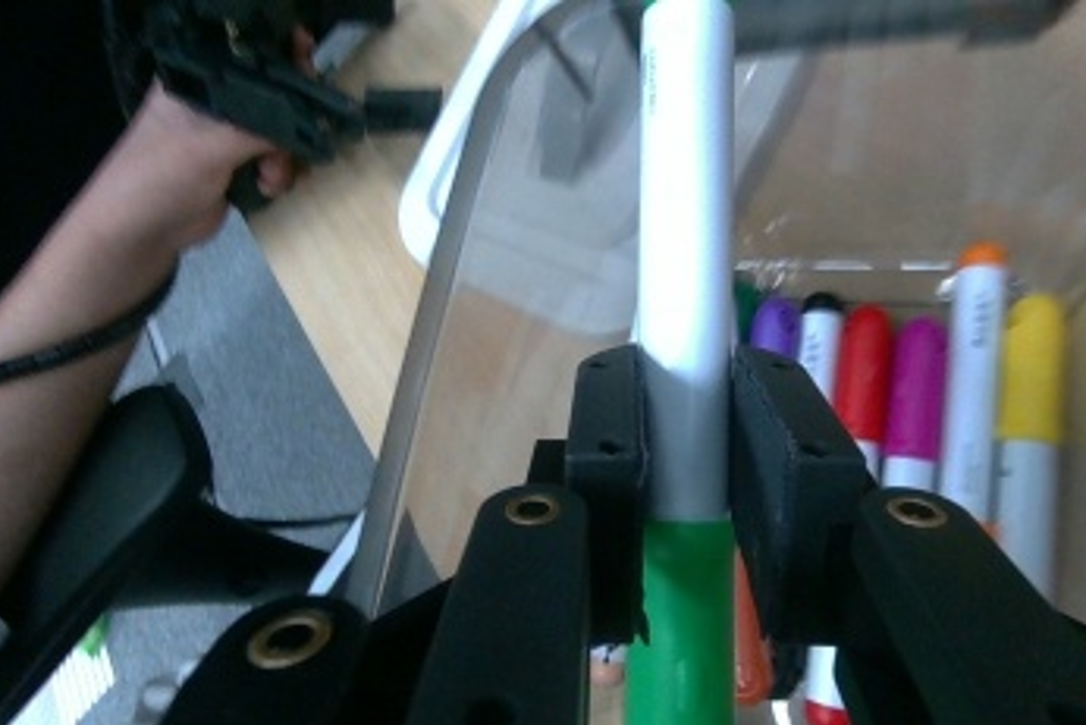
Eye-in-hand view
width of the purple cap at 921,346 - 15 millimetres
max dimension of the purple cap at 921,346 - 47 millimetres
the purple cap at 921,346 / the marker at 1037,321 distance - 34 millimetres
